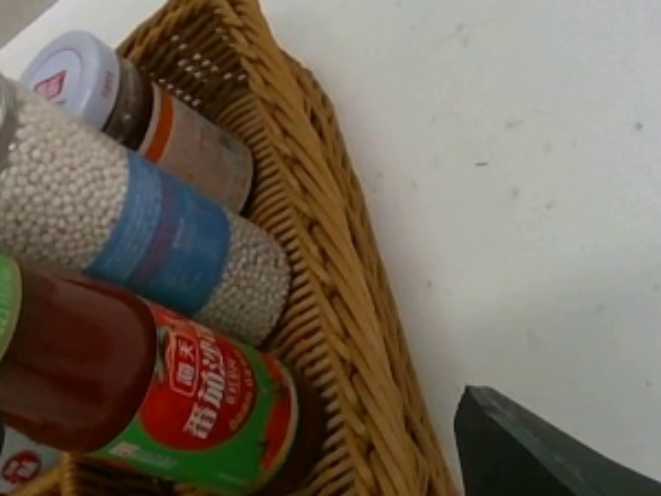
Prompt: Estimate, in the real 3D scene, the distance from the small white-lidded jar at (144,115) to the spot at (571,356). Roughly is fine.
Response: Approx. 18 centimetres.

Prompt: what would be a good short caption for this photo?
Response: jars and bottles in a wicker basket

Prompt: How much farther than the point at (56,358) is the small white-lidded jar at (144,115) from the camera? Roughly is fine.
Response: Approx. 11 centimetres.

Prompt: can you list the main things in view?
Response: woven basket, ketchup bottle, container of white beads, white-lidded jar, white surface

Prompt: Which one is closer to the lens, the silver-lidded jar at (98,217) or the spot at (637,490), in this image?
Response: The spot at (637,490).

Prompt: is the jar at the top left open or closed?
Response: it's closed, with a white lid on.

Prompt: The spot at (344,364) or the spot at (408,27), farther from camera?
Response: The spot at (408,27).

